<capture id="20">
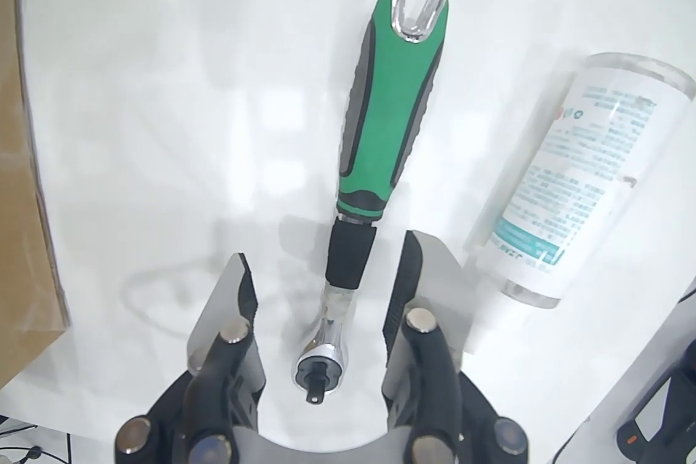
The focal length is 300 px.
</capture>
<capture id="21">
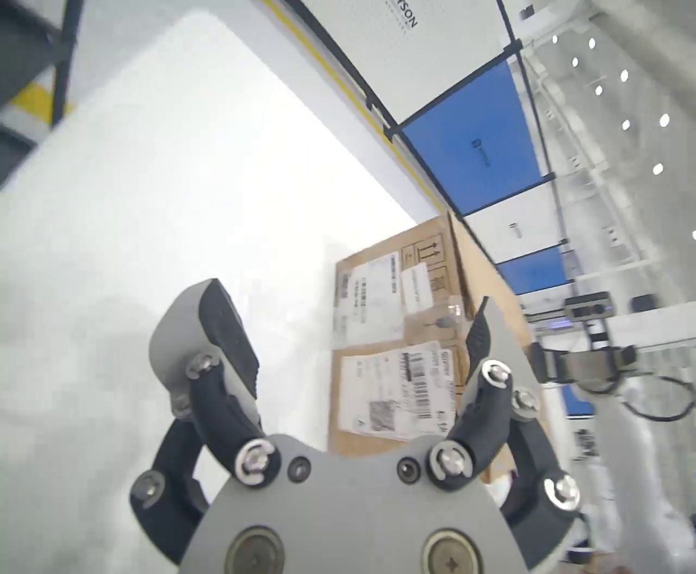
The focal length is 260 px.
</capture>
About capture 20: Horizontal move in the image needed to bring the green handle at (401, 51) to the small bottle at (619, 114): right.
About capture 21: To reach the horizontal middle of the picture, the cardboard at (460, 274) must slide left.
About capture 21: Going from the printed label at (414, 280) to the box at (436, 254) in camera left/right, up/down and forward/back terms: 1.9 cm right, 2.5 cm up and 0.8 cm back.
